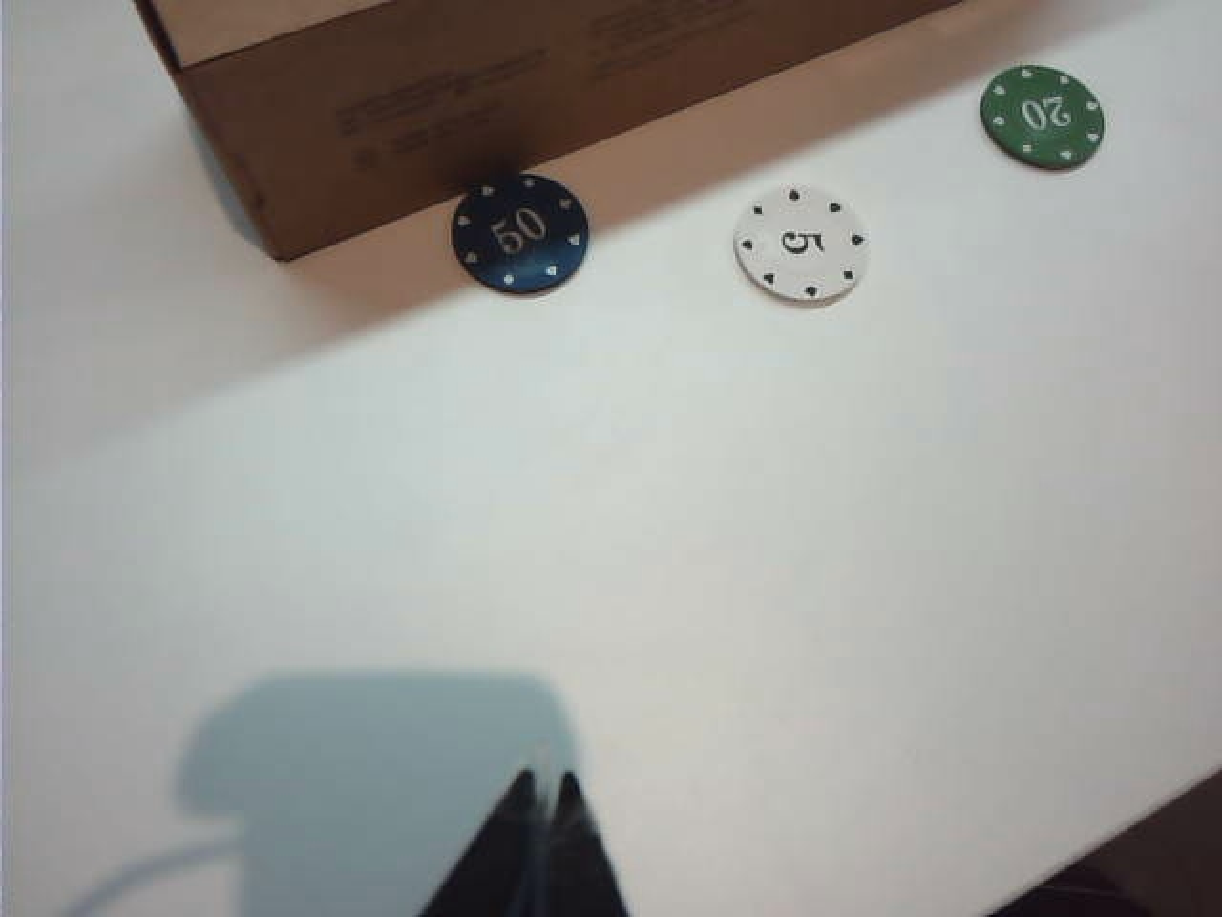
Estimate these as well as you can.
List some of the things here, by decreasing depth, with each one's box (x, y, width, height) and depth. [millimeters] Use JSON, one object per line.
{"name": "green poker chip", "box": [981, 65, 125, 105], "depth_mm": 271}
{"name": "white poker chip", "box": [733, 185, 136, 117], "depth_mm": 249}
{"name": "dark blue poker chip", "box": [451, 174, 137, 120], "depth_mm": 242}
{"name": "brown cardboard box", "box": [136, 0, 819, 258], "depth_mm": 202}

